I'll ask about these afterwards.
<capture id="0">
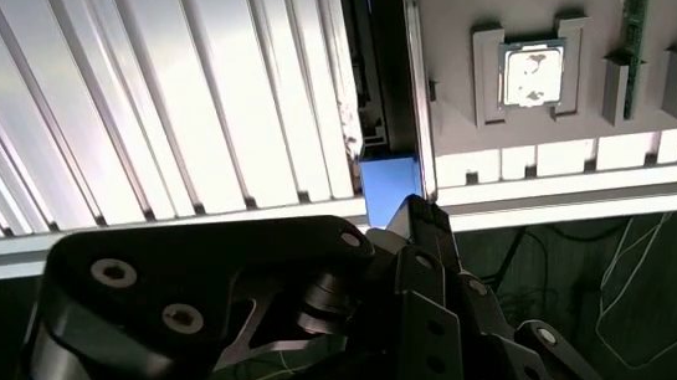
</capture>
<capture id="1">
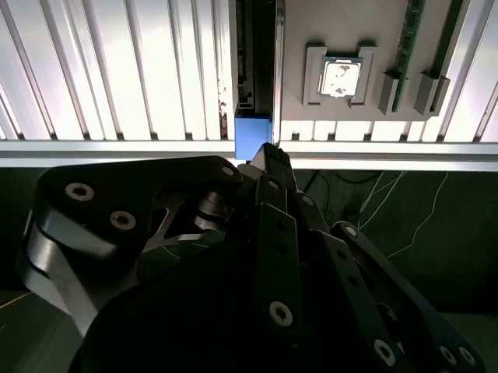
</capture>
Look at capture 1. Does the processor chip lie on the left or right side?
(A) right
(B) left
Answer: A
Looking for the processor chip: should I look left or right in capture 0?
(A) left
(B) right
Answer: B
